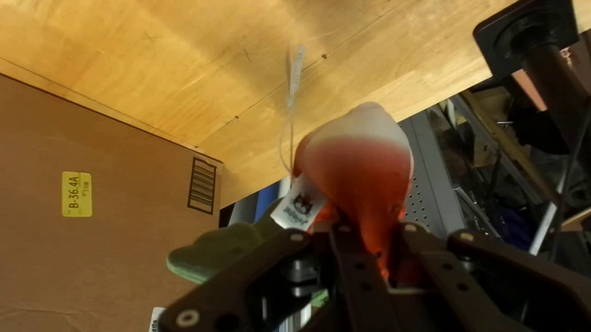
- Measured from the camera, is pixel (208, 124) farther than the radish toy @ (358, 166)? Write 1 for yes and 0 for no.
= 1
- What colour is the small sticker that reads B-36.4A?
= The sticker is yellow.
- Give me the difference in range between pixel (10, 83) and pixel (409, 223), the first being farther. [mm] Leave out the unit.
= 209
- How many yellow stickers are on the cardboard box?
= One.
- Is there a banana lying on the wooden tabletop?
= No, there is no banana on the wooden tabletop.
